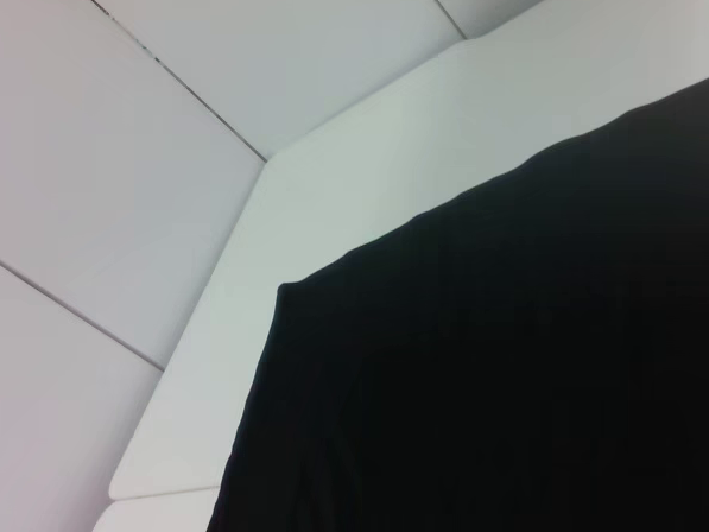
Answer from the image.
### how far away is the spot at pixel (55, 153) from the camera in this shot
91.0 centimeters

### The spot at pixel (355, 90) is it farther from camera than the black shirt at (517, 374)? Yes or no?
yes

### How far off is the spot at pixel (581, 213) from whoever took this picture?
54.8 centimeters

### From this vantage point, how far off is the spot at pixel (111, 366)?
89.8 centimeters

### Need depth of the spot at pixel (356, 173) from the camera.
88.8 centimeters

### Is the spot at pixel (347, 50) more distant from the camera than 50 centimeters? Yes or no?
yes

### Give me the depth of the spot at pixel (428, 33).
92.4 centimeters

